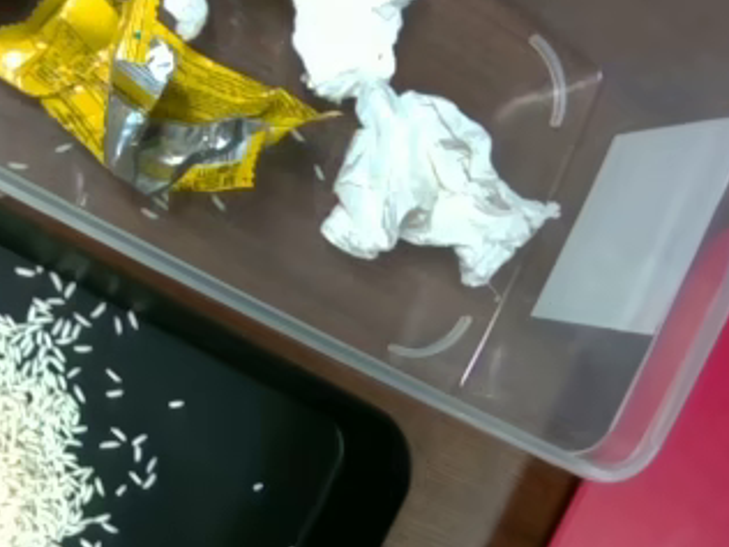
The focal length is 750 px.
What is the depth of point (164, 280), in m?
0.27
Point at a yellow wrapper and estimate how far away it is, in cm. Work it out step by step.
Position in the image: (174, 118)
Opposite edges: (42, 1), (255, 171)
Apparent span = sqrt((255 - 42)^2 + (171 - 1)^2) = 273 px
Actual span ≈ 8.9 cm
Distance = focal length * actual span / apparent span = 750 * 8.9 / 273 = 24.5 cm
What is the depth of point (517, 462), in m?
0.33
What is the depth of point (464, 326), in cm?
31.0
